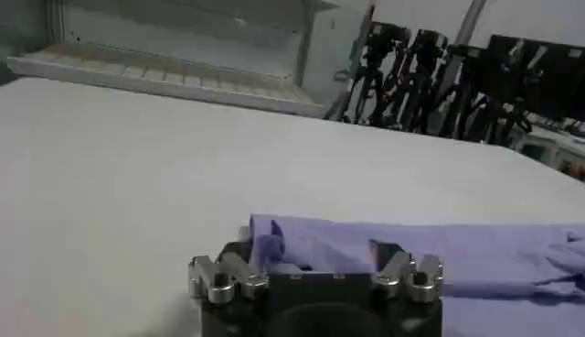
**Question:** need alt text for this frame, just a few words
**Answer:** Gripper at folded fabric on a table

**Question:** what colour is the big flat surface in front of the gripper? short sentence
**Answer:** The surface is white.

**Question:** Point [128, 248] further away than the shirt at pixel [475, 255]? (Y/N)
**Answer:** N

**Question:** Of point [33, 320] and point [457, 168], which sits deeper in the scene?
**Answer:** Point [457, 168] is the more distant one.

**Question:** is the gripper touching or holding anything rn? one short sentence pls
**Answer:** It looks to be at the edge of a piece of fabric, but I can't tell if it has a grip on it.

